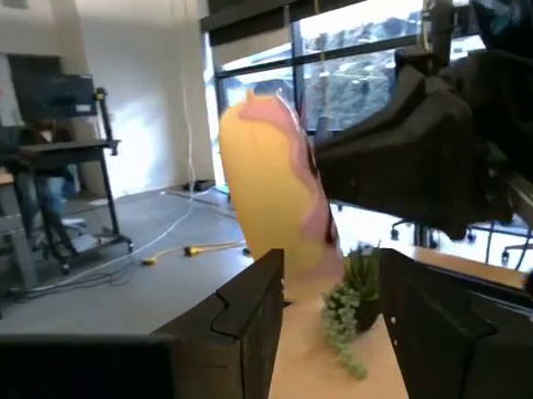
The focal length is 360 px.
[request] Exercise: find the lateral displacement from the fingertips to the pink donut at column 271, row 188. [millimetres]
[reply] 20 mm to the left
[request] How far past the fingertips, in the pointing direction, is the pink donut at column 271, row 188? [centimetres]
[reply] 1.6 cm
